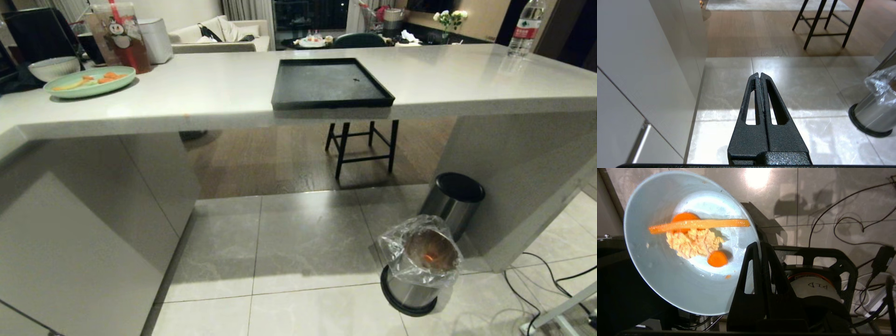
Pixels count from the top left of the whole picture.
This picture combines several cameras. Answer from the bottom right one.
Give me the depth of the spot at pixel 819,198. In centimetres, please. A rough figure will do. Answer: The depth is 68 cm.
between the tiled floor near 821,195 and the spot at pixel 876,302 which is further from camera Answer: The spot at pixel 876,302 sits farther back.
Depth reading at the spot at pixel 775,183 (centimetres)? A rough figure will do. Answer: The camera is 69 cm from the spot at pixel 775,183.
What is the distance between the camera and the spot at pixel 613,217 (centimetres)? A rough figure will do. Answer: It's roughly 93 cm from the lens.
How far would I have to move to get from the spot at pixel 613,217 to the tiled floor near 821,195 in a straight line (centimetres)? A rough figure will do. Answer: Estimated: 119 cm.
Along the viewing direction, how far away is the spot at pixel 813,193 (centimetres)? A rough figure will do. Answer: Close to 67 cm.
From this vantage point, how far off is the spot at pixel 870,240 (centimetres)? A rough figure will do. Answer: Approximately 70 cm.
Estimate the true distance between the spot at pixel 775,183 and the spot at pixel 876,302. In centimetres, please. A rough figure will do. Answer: Estimated: 84 cm.
